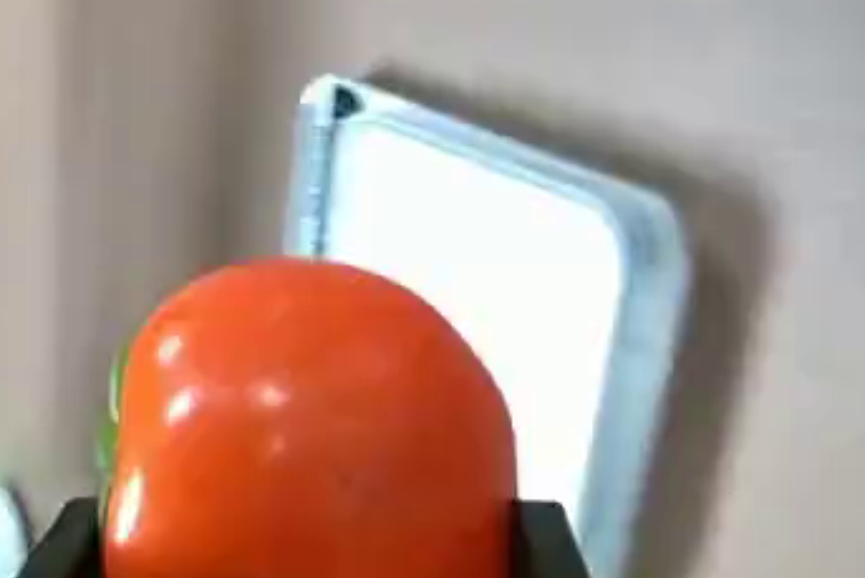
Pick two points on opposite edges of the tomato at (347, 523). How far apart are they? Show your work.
Physical size ≈ 5.5 cm
Opposite edges: (102, 523), (510, 523)
Apparent size = 510 - 102 = 408 px
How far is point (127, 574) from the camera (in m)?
0.124
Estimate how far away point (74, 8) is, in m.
0.701
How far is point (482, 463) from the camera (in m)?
0.131
